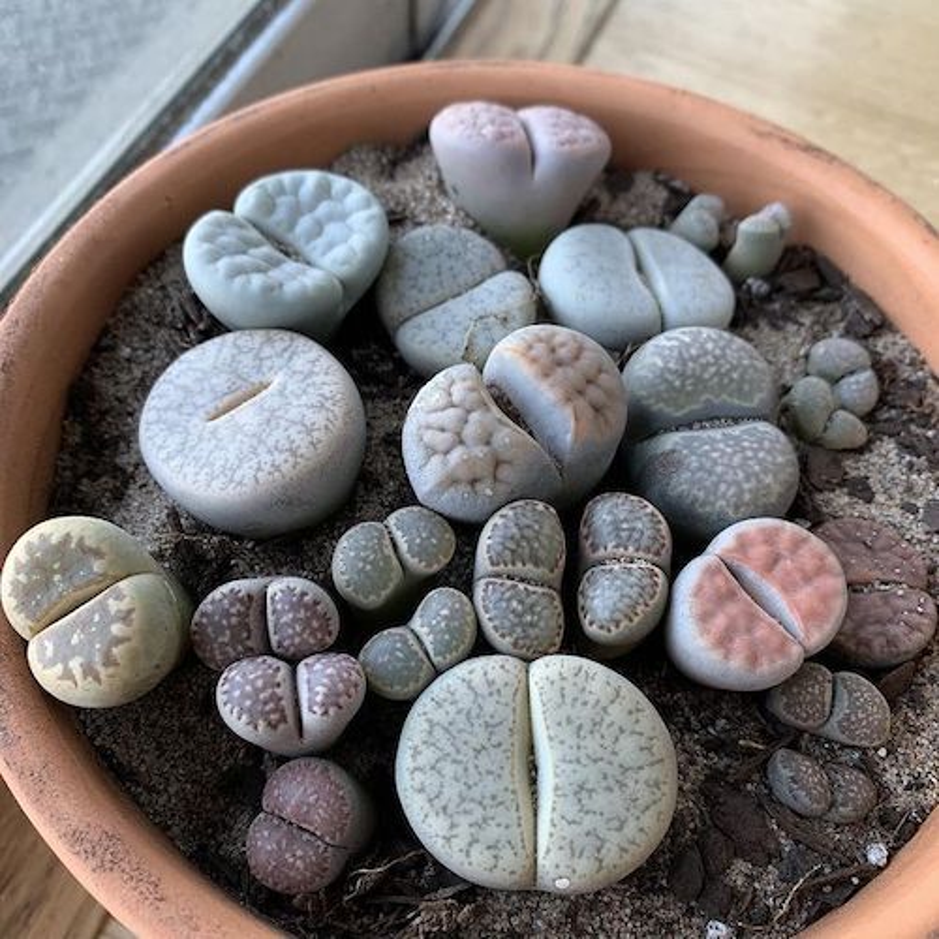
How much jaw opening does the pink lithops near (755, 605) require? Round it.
1 inch
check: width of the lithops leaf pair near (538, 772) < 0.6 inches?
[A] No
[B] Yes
A
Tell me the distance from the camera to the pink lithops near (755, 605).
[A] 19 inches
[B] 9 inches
B
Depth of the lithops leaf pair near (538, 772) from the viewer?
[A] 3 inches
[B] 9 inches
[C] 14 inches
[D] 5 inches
B
